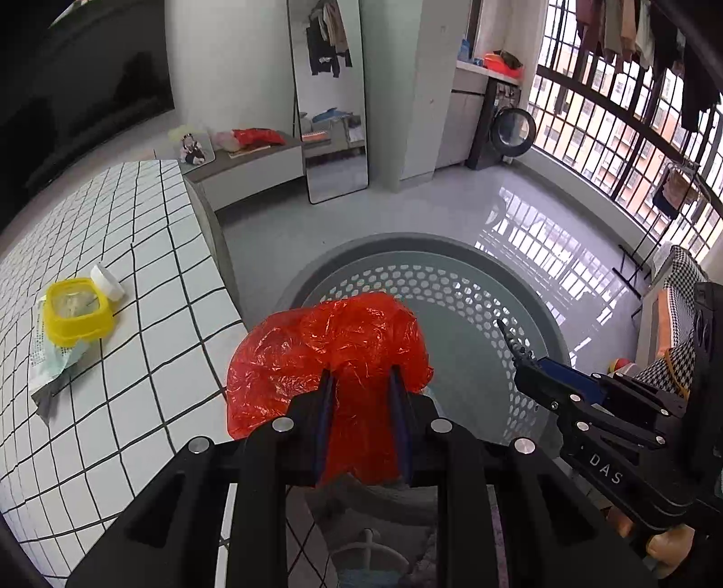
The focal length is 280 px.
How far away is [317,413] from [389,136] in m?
1.648

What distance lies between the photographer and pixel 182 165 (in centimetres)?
99.5

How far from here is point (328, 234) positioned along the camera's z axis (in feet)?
4.367

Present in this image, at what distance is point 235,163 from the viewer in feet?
3.494

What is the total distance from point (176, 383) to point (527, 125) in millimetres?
2628

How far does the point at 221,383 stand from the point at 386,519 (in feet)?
0.413

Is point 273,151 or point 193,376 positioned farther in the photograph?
point 273,151

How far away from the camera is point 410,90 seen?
1.104m

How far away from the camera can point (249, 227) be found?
1.338 meters

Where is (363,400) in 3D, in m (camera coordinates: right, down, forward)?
(0.001, 0.039, 0.105)

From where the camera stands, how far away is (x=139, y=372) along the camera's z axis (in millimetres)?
139

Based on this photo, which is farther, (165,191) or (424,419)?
(165,191)

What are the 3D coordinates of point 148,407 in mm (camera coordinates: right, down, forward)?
(-134, 66, 127)

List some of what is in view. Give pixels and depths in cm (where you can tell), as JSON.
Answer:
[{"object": "crumpled red plastic bag", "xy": [329, 343], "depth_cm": 11.1}, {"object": "yellow lid", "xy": [76, 311]}, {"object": "bench", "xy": [149, 316], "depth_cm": 16.6}]

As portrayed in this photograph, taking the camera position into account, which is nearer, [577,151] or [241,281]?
[241,281]

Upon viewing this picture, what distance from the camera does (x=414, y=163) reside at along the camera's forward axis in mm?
1526

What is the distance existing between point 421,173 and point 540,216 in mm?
980

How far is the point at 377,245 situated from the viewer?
0.270 m
